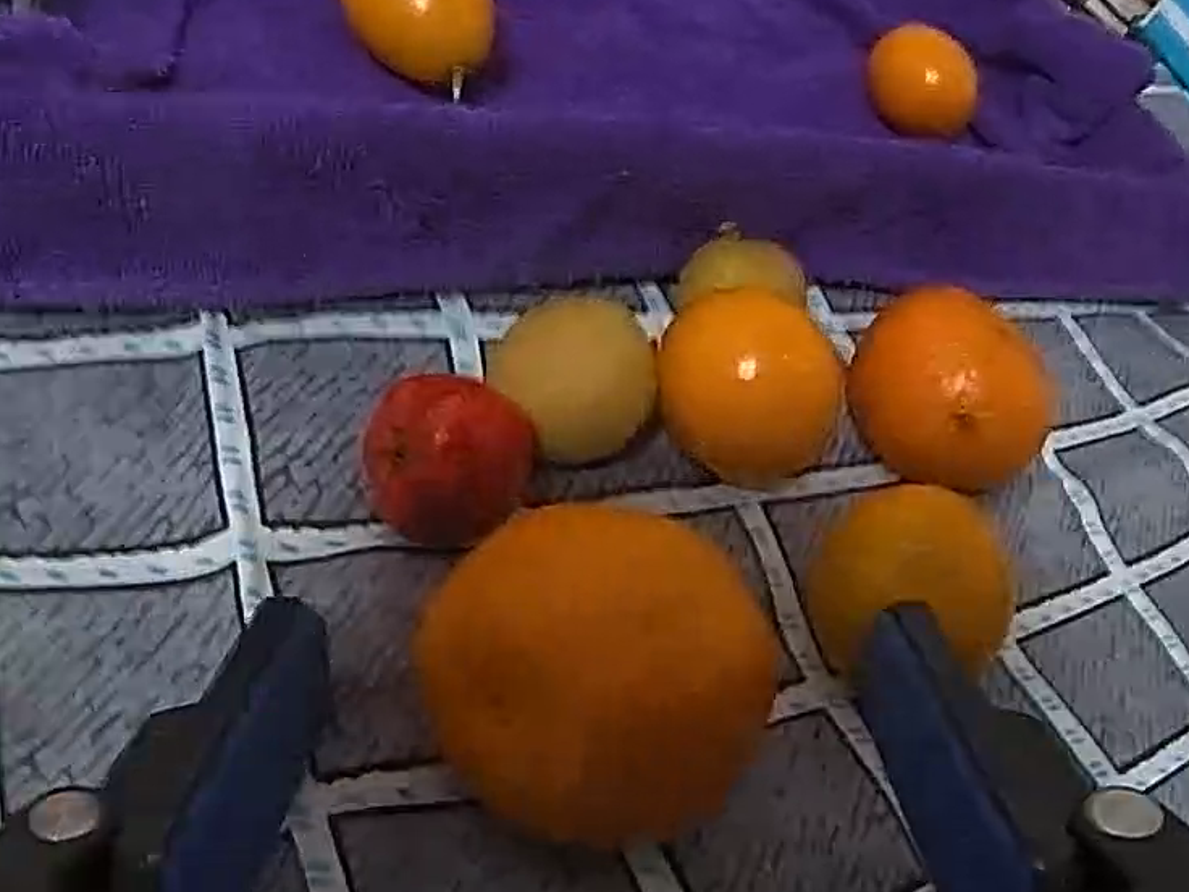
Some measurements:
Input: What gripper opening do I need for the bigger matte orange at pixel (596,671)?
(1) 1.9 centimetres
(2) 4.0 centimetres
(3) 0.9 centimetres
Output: (2)
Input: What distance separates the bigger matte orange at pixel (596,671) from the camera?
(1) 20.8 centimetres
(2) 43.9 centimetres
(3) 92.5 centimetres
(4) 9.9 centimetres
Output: (4)
